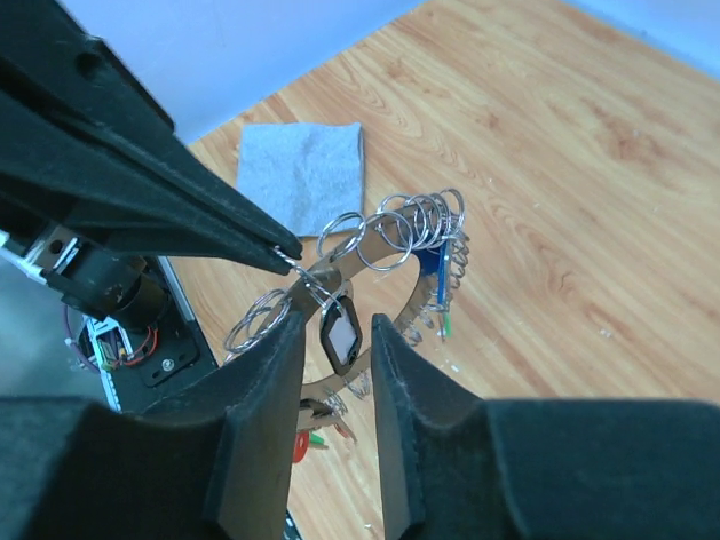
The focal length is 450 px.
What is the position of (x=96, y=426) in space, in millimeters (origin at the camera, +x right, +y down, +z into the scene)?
(-21, 12, 35)

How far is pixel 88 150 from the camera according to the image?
4.80 inches

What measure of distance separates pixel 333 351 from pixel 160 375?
1.352ft

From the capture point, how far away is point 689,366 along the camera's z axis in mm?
415

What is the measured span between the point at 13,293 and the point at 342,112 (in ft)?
1.781

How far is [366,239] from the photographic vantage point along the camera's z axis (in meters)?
0.170

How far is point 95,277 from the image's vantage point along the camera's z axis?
1.410 ft

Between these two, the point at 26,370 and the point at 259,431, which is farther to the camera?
the point at 26,370

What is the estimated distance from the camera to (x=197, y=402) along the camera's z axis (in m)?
0.076

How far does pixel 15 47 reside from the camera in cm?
10.8

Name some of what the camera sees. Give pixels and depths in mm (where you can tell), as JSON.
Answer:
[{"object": "grey cloth", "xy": [303, 171], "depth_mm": 583}, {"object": "black tag", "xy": [340, 334], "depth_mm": 170}, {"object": "blue tag", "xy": [434, 269]}, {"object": "keyring", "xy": [389, 252]}]

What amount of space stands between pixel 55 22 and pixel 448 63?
646 millimetres

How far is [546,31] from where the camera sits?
662 millimetres

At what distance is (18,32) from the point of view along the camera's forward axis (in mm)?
108

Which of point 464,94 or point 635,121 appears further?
point 464,94

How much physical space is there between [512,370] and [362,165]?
31.7cm

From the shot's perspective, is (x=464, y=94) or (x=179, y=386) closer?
(x=179, y=386)

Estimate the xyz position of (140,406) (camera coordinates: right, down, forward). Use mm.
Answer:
(-249, 155, 500)
